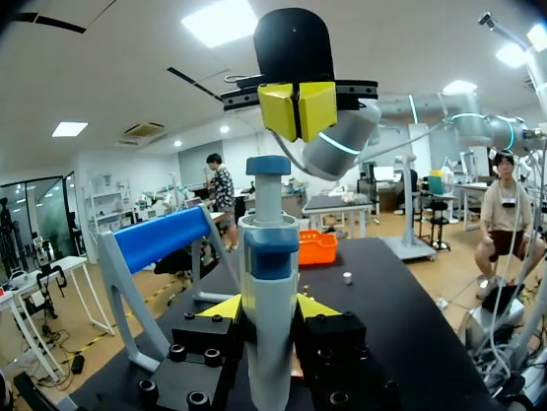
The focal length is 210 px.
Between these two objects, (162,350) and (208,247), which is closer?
(162,350)

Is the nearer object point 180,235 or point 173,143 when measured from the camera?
point 180,235

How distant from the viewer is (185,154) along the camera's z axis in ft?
19.806

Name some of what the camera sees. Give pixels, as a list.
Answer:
- pipette (270, 257)

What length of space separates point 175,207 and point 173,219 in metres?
2.871

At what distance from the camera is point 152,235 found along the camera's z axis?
0.311 m

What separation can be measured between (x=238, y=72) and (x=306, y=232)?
256.1 centimetres

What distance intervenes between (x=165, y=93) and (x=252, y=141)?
3.378m

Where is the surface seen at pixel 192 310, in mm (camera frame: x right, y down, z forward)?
(-214, 278, 474)

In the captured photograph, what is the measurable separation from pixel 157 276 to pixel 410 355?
313.1 cm

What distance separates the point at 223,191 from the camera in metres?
3.200

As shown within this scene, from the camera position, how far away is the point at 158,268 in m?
1.636

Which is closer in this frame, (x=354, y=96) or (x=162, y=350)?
(x=354, y=96)

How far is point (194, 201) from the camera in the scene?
249.5cm

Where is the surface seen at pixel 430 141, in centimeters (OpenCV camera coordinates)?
(450.9, -191.7, 458.3)

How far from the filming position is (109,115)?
2.333 m

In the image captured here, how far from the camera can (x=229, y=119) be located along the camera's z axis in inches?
164.61

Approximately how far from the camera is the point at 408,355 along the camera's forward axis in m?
0.231
